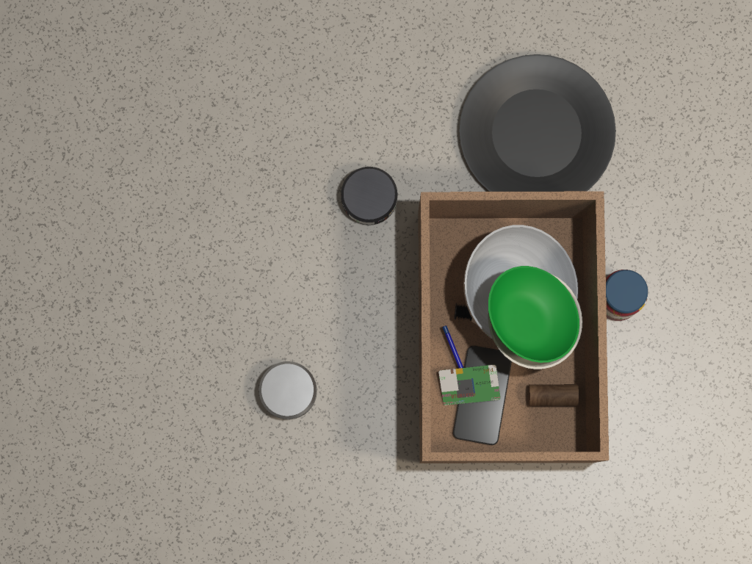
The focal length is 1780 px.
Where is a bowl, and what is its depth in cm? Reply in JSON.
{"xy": [533, 314], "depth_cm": 254.6}
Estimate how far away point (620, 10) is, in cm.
272.7
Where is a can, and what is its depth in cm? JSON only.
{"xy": [288, 390], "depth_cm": 262.3}
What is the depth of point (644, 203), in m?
2.69
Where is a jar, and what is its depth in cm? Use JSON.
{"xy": [625, 294], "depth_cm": 257.1}
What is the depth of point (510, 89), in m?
2.71
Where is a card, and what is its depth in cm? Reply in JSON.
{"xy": [469, 385], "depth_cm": 263.5}
